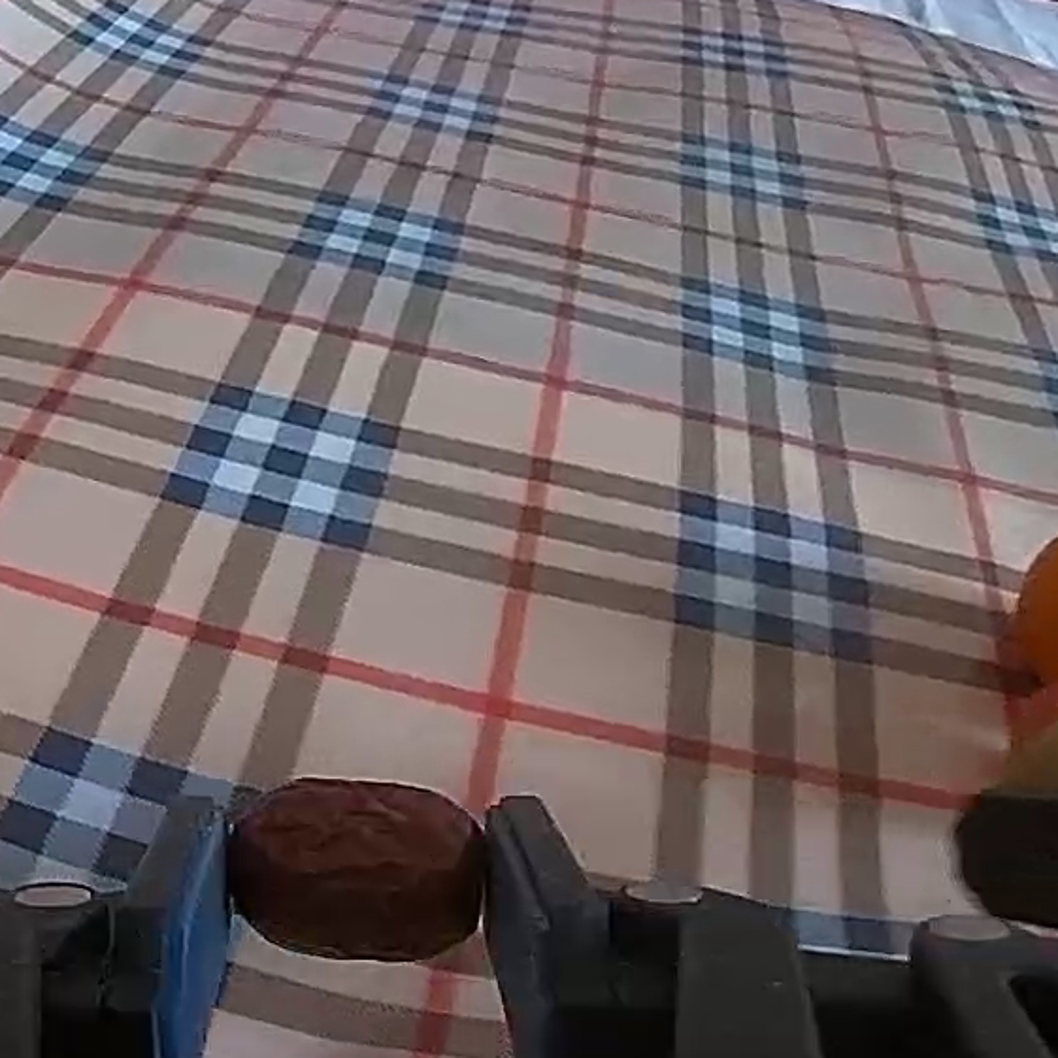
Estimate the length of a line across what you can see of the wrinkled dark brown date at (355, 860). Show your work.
Physical size ≈ 1.8 cm
Opposite edges: (351, 960), (360, 779)
Apparent size = √((360 - 351)² + (960 - 779)²) = 181 px
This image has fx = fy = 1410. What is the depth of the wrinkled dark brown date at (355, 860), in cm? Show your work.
Depth = focal length · physical size / apparent size = 1410 · 1.8 / 181 = 14.0 cm
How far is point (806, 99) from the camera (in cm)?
47.1
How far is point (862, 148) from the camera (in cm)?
44.6
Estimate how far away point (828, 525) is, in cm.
28.6
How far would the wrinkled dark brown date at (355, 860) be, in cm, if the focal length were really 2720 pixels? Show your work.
Depth = focal length · physical size / apparent size = 2720 · 1.8 / 181 = 27.0 cm
